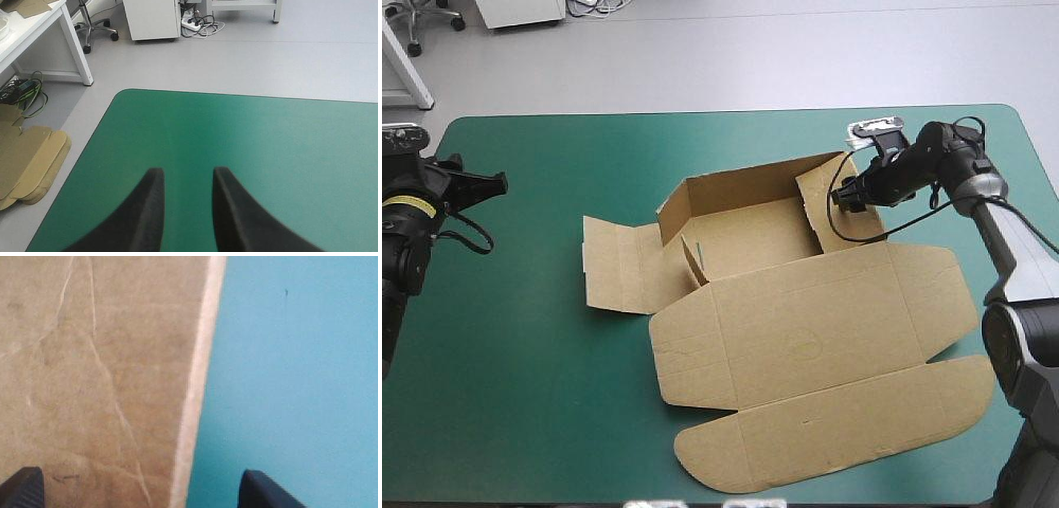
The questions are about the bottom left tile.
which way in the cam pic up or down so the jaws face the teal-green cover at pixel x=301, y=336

Up.

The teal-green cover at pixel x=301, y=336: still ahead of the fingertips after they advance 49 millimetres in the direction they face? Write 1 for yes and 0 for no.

1

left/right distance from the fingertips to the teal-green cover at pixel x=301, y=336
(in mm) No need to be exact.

Right by 83 millimetres.

